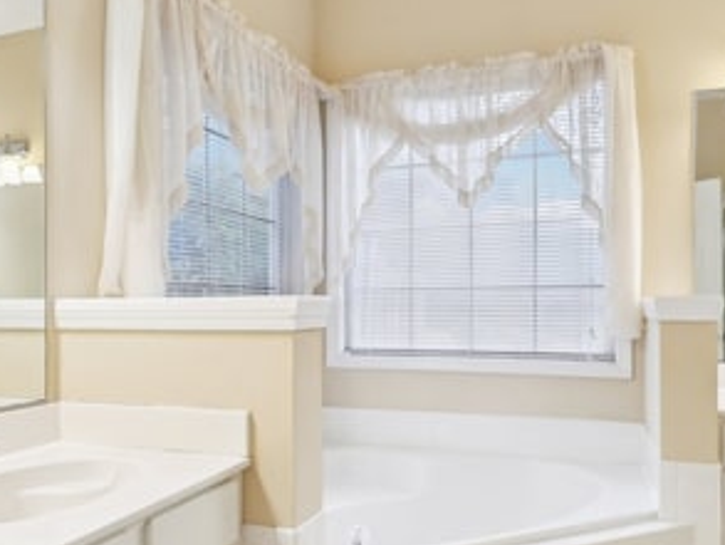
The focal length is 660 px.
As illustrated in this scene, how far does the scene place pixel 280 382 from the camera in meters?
1.45

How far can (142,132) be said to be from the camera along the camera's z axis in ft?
6.11

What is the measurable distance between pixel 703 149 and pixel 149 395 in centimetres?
227

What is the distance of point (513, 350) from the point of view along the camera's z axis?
2839 millimetres

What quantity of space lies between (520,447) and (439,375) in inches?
18.0

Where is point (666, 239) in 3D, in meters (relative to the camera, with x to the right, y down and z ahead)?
(1.20, -0.12, 2.68)

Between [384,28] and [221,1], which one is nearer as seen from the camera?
[221,1]

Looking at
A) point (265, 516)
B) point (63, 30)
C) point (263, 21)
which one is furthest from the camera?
point (263, 21)

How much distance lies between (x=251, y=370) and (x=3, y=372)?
585 millimetres

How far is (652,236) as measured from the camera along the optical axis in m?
2.70

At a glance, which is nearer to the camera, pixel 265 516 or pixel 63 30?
pixel 265 516

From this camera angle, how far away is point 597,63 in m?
2.72

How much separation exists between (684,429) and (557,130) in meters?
1.28

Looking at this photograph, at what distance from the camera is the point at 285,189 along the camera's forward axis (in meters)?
3.03

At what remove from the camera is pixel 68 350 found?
5.40ft

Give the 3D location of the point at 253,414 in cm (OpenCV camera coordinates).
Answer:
(-25, 33, 148)

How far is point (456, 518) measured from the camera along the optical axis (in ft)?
8.32

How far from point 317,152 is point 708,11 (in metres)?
1.64

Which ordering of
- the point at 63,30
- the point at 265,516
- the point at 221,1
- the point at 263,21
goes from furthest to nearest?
the point at 263,21, the point at 221,1, the point at 63,30, the point at 265,516

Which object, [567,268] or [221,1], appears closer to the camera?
[221,1]

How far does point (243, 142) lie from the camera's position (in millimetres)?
2394

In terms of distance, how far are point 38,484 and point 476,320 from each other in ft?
6.39

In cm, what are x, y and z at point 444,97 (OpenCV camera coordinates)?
(34, -73, 292)
